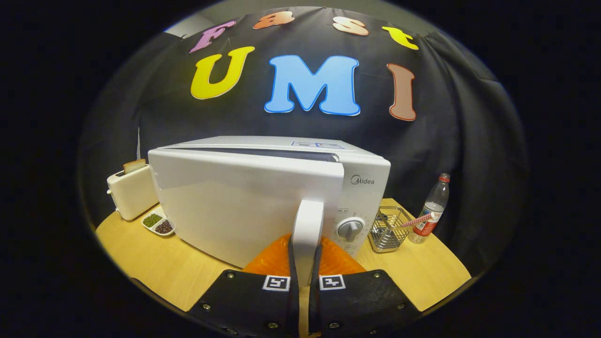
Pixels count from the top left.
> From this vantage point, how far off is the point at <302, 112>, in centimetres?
51.0 cm
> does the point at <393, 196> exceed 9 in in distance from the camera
Yes
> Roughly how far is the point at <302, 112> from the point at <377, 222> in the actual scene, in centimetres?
47.0 cm
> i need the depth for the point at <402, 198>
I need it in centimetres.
56.5 cm
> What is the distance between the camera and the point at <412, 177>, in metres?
0.530 m
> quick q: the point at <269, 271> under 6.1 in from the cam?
Yes
